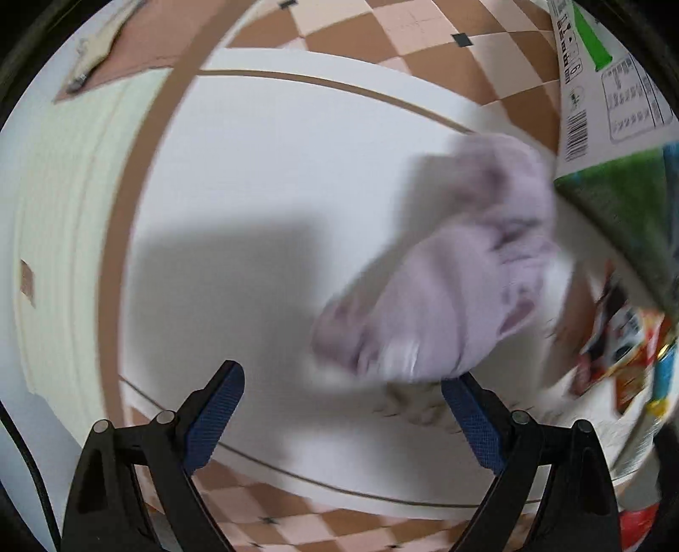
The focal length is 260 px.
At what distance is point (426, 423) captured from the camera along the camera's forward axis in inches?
4.58

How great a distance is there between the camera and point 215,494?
0.142m

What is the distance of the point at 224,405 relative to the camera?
0.084 m

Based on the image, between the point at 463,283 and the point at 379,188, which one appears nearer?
the point at 463,283

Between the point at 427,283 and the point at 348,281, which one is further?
the point at 348,281

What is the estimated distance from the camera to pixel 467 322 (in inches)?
2.91

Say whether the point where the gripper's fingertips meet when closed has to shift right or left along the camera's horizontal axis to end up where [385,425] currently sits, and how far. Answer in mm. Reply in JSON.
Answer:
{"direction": "right", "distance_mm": 22}

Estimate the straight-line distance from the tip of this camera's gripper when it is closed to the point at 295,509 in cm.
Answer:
12.9

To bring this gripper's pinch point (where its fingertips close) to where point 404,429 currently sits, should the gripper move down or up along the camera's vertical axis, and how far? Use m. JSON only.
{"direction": "down", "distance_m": 0.038}

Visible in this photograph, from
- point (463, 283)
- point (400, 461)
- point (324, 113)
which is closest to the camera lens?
point (463, 283)

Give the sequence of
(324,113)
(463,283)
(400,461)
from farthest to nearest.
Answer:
1. (400,461)
2. (324,113)
3. (463,283)

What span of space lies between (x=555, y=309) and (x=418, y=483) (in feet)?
0.423

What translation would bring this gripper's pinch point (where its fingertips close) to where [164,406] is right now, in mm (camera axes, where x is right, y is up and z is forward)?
(-117, -44, 0)

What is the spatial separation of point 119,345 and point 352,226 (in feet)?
0.557

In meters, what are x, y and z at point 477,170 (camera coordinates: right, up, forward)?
(0.049, 0.042, 0.078)

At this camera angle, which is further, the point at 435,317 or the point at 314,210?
the point at 314,210

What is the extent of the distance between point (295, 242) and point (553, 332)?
0.141 meters

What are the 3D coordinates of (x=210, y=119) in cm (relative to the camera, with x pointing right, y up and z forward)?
(-6.9, 8.9, 10.4)

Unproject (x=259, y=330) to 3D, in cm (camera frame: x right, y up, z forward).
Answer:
(-3.8, -2.0, 11.6)

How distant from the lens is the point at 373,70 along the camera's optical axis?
0.095 meters

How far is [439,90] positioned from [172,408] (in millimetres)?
237

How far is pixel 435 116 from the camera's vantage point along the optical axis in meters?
0.097

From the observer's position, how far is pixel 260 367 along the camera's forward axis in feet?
0.390

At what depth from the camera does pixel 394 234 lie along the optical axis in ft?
0.347

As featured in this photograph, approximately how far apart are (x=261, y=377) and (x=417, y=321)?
0.084m

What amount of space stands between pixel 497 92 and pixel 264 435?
0.228m

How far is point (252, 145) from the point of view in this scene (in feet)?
0.344
